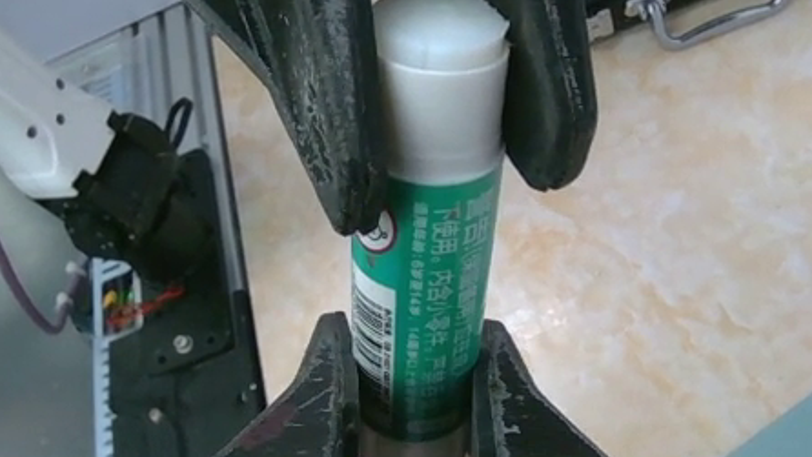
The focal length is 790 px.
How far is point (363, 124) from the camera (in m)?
0.082
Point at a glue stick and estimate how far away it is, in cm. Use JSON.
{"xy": [423, 257], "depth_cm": 10.0}
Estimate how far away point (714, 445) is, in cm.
45.0
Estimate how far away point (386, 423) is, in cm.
9.4
